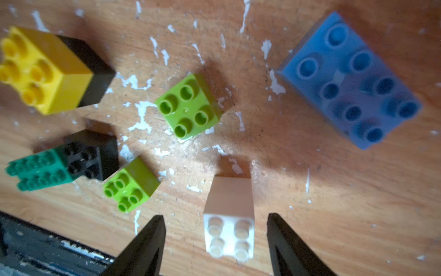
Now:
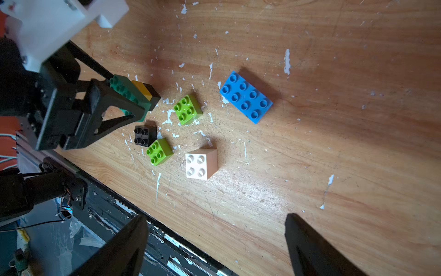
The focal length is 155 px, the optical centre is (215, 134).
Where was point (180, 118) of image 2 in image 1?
[179, 129]
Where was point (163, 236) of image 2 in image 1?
out of view
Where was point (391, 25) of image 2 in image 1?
out of view
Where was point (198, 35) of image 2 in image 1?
out of view
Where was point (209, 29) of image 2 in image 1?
out of view
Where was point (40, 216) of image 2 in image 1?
out of view
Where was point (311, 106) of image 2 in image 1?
out of view
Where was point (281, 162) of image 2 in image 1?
[373, 200]
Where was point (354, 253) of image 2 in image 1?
out of view
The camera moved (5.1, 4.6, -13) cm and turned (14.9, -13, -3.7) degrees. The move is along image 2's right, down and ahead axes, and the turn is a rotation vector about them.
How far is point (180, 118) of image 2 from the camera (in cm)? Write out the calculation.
Match in image 1: (179, 129)
Lens distortion: small
With the camera's turn undone = (179, 129) rotated by (-14.9, 13, 3.7) degrees = (214, 168)
Disparity in y = 168 − 118 = 50 px
Pixels from centre = 168 − 134 = 34 px
Depth = (focal length × move down − pixels from centre × move ahead) ÷ disparity = (155 × 4.6 − 34 × (-13)) ÷ 50 = (713 − (-442)) ÷ 50 = 1155 ÷ 50 = 23.1 cm
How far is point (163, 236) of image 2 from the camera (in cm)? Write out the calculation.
Match in image 1: out of view, so can't triangulate
Depth ≈ 29.7 cm
